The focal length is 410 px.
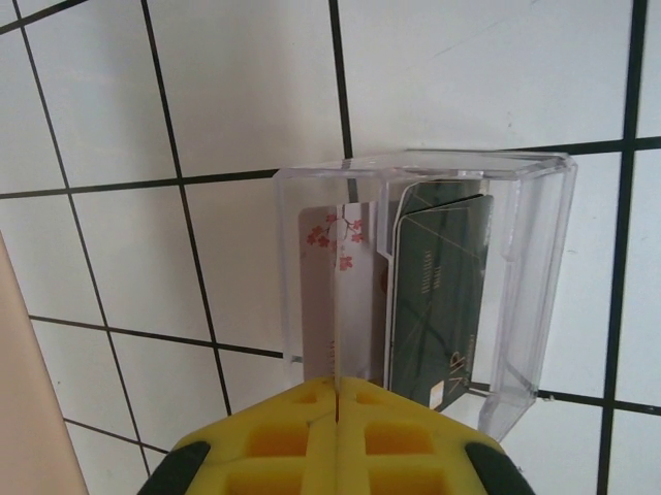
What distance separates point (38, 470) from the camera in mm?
367

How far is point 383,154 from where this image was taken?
169 mm

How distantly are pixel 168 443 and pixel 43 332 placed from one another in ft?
0.467

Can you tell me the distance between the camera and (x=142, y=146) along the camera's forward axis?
0.744 ft

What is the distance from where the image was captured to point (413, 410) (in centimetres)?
7.4

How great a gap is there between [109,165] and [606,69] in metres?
0.247

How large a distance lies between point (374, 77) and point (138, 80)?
13.1 centimetres

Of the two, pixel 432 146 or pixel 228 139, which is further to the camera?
pixel 228 139

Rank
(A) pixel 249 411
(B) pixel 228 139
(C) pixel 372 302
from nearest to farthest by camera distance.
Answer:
1. (A) pixel 249 411
2. (C) pixel 372 302
3. (B) pixel 228 139

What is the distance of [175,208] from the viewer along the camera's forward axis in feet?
0.753

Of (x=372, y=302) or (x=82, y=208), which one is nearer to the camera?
(x=372, y=302)

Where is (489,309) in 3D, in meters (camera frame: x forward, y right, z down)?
(0.167, 0.066, 0.025)

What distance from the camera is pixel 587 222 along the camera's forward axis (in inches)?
5.71

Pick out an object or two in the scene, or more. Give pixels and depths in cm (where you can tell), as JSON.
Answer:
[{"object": "clear box", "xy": [537, 289]}, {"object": "dark card", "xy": [439, 299], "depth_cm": 14.2}, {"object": "pale card", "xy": [318, 299], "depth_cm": 13.2}]

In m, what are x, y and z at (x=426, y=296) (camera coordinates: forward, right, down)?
(0.136, 0.032, 0.015)

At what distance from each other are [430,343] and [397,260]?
0.041 metres

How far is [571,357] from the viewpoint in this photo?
16.1cm

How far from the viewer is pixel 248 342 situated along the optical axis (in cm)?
23.5
